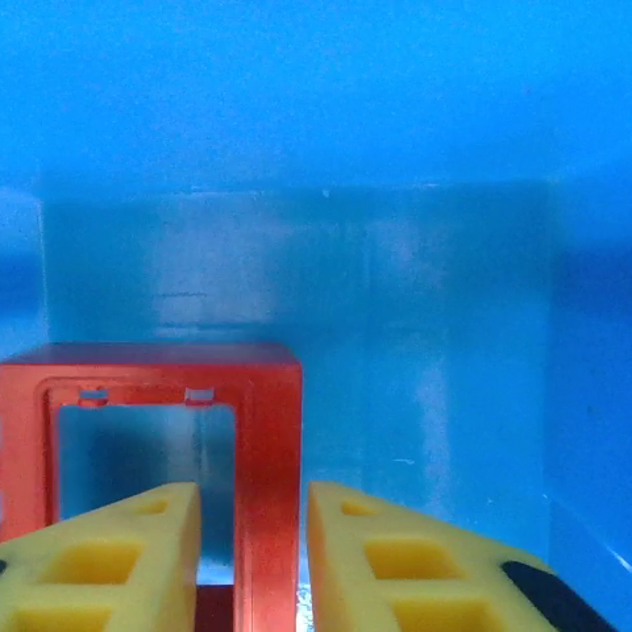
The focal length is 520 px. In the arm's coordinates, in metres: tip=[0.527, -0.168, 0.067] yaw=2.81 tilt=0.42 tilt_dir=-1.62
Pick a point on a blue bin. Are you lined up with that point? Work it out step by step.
Blue bin: at (406, 191)
Spot straight below the gripper: (257, 491)
Gap right in the picture ≈ 0.033 m
Gap up in the picture ≈ 0.062 m
Picture right, in the arm's axes = (cos(yaw), sin(yaw)) = (cos(2.81), sin(2.81)) = (-0.946, 0.326)
Picture up, in the arm's axes = (-sin(yaw), cos(yaw)) = (-0.326, -0.946)
Move = gap right × picture right + gap up × picture up = 0.033 × (-0.946, 0.326) + 0.062 × (-0.326, -0.946) = (-0.051, -0.048) m
New position = tip + move = (0.527, -0.168) + (-0.051, -0.048) = (0.476, -0.216) m
Length of the move = √((-0.051)² + (-0.048)²) = 0.070 m
Lined up (within 0.02 m)? 0.070 ≥ 0.02, so no
